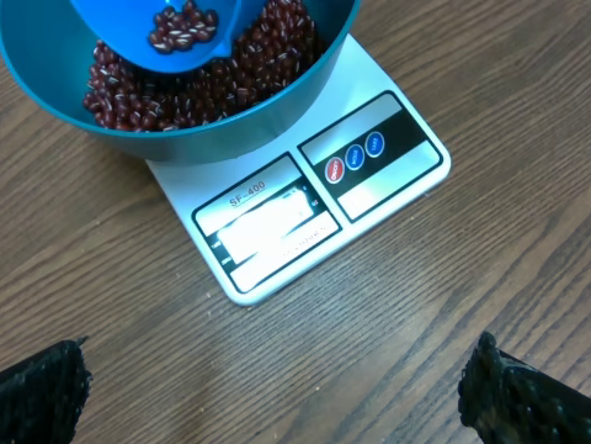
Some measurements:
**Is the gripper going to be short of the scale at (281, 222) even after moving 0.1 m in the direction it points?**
Yes

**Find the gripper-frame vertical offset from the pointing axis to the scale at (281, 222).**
Down: 0.027 m

